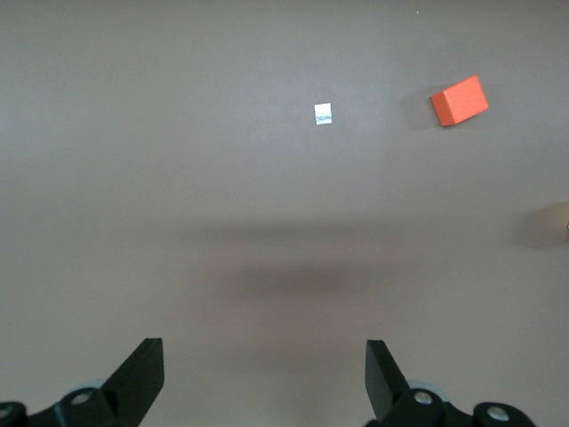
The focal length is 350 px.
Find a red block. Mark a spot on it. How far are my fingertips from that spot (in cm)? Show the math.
Where the fingertips would meet: at (265, 347), depth ≈ 16.4 cm
Red block: at (460, 101), depth ≈ 47.0 cm
Forward = object depth − fingertip depth = 47.0 − 16.4 = 30.6 cm
Right of the fingertips ≈ 24.9 cm
Down from the fingertips ≈ -22.1 cm
Straight-line distance = √(forward² + right² + down²) = √(30.6² + 24.9² + (-22.1)²) = 45.2 cm
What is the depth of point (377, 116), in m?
0.524
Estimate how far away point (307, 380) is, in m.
0.603
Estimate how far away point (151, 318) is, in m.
0.596
